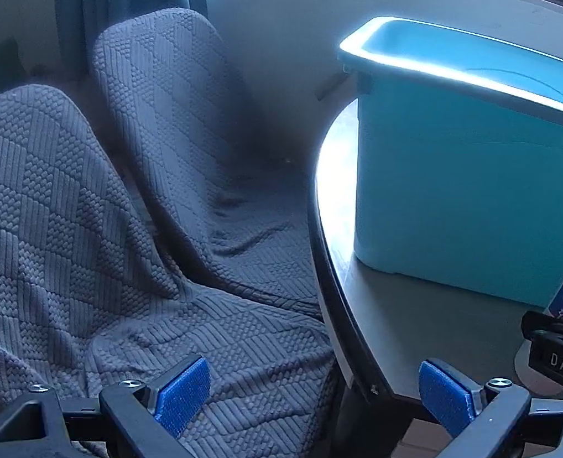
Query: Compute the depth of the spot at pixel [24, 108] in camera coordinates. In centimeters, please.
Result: It's 50.4cm away.
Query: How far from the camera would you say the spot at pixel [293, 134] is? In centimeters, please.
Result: Estimated at 113.0cm.
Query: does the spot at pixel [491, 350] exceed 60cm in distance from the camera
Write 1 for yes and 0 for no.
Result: 0
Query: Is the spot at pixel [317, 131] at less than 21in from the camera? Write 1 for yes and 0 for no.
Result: 0
